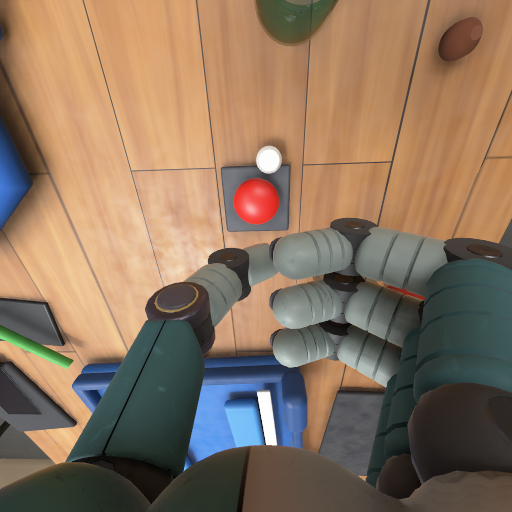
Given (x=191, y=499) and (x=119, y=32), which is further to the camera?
(x=119, y=32)

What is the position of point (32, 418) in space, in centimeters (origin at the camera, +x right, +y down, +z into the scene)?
(-66.2, 48.1, 69.1)

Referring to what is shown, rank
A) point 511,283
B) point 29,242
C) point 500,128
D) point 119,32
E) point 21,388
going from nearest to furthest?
1. point 511,283
2. point 119,32
3. point 500,128
4. point 29,242
5. point 21,388

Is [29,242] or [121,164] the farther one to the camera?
[29,242]

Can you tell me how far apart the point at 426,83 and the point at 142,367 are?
16.62 inches

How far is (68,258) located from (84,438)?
1.543 ft

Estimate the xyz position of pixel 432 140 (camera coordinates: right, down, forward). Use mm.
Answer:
(247, -161, 326)

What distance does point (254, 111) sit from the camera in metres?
0.315

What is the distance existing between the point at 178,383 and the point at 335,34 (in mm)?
382

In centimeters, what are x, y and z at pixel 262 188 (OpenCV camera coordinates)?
(0.9, -9.7, 33.6)

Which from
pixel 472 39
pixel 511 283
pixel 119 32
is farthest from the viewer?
pixel 119 32

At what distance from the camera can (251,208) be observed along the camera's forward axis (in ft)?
1.128

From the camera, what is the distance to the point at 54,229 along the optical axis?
1.338 ft

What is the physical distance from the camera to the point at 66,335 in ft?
1.761

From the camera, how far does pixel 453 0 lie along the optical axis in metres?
0.259

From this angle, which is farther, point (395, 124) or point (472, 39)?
point (395, 124)

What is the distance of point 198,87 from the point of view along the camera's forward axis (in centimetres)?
30.4

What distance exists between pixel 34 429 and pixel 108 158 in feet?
2.977

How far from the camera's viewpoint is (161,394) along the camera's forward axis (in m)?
0.086

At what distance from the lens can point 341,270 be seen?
0.437 feet

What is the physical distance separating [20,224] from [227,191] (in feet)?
1.215

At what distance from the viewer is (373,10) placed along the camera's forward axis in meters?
0.265

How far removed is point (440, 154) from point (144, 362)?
434 mm
